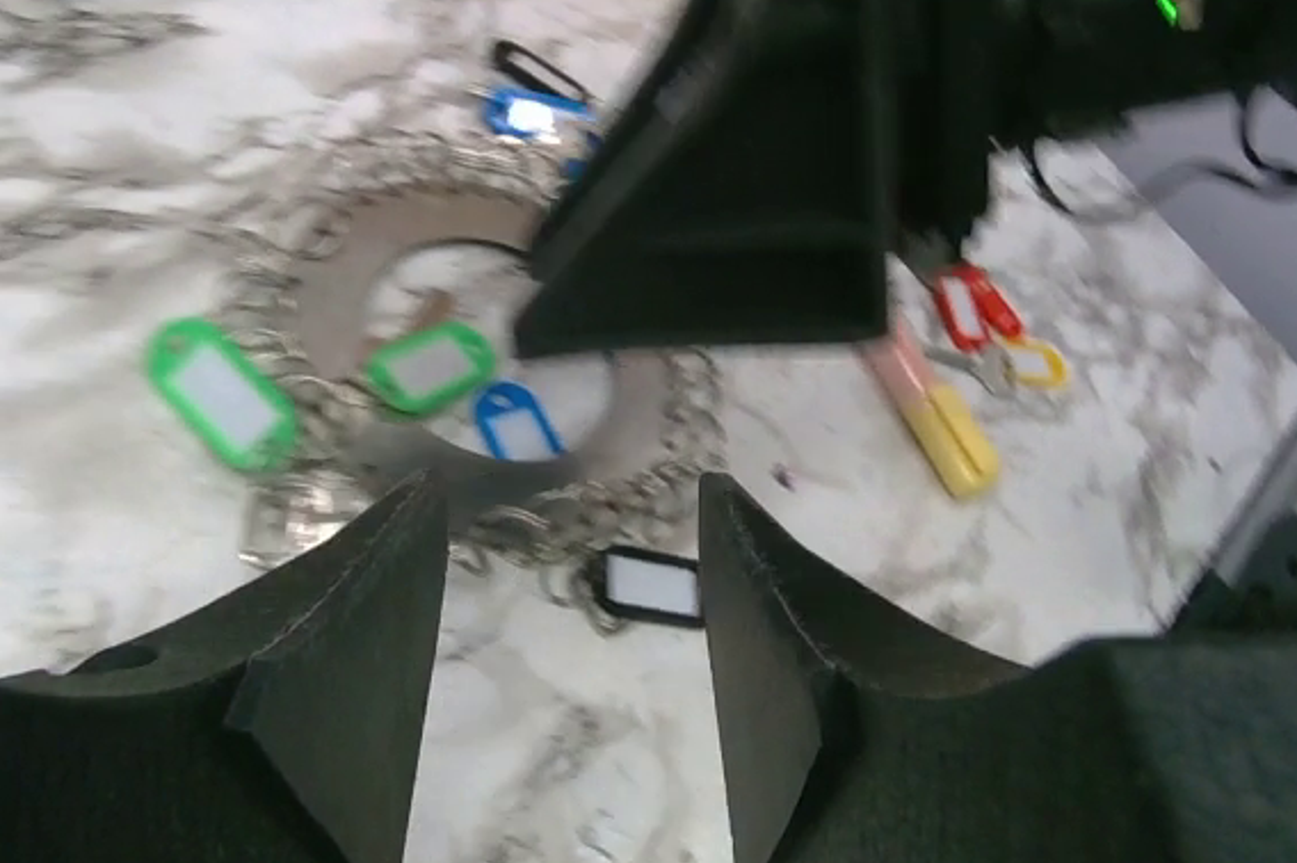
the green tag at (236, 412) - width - 23 mm
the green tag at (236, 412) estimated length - 50 mm
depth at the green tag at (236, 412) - 242 mm
